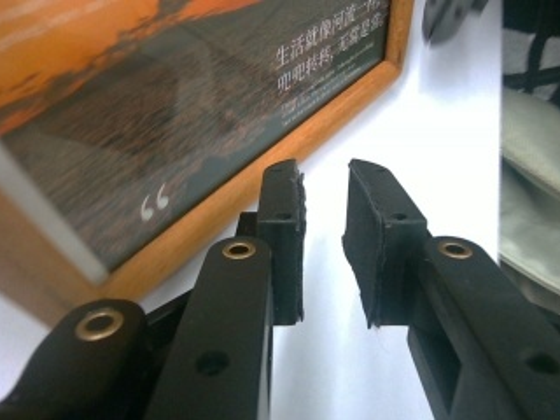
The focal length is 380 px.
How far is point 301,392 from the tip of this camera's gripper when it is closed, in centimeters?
6.1

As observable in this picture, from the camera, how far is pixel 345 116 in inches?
6.62

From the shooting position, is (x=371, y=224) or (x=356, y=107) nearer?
(x=371, y=224)

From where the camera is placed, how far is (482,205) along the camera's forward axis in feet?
0.577

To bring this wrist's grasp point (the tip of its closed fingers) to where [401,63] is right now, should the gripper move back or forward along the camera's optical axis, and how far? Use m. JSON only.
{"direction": "forward", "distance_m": 0.079}

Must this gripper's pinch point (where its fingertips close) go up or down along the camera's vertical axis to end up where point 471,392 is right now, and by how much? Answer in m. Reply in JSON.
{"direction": "down", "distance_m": 0.025}

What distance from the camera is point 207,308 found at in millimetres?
62

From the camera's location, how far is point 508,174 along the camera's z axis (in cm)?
21.4

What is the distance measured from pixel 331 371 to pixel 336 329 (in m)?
0.014

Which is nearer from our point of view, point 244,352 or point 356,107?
point 244,352

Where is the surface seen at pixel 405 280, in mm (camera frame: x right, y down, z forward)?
(28, 16, 82)

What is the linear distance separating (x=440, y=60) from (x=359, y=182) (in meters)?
0.160

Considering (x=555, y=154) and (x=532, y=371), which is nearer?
(x=532, y=371)

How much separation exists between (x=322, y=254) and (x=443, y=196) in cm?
6.9

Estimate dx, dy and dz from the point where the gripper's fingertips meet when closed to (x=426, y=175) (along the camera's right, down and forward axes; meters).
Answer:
(0.053, -0.018, 0.065)

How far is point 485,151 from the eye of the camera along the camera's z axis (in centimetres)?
19.1

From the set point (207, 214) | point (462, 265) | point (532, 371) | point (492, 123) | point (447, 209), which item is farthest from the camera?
point (492, 123)

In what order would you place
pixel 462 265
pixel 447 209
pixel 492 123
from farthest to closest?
pixel 492 123 > pixel 447 209 > pixel 462 265

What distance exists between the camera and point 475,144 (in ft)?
0.628

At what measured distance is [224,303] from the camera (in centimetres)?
6.3

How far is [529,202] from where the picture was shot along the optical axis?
205 mm

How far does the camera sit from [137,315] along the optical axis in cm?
6.2

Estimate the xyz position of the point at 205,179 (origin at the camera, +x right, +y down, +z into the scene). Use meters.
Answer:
(-0.025, -0.010, 0.128)

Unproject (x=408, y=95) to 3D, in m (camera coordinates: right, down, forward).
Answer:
(0.067, -0.060, 0.195)

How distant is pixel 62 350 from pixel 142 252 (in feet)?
0.169

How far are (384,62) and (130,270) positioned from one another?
0.495 ft
